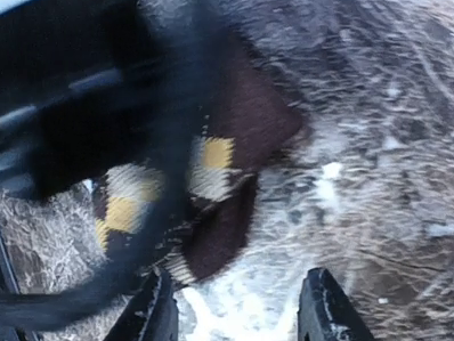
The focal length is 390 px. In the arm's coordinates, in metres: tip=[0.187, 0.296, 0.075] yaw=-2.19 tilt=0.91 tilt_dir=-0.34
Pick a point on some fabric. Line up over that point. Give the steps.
Fabric: at (252, 122)
Where the gripper would land: (300, 275)
Gap right in the image ≈ -0.014 m
Gap up in the image ≈ 0.058 m
Image right, in the arm's axes = (cos(yaw), sin(yaw)) = (cos(-2.19), sin(-2.19)) = (-0.580, -0.814)
Image up, in the arm's axes = (-sin(yaw), cos(yaw)) = (0.814, -0.580)
Move = gap right · image right + gap up · image up = -0.014 · (-0.580, -0.814) + 0.058 · (0.814, -0.580) = (0.055, -0.022) m
New position = tip + move = (0.187, 0.296) + (0.055, -0.022) = (0.242, 0.274) m
Distance to move = √(0.055² + (-0.022)²) = 0.059 m
Lined up to begin with (within 0.02 m)? 0.059 ≥ 0.02, so no
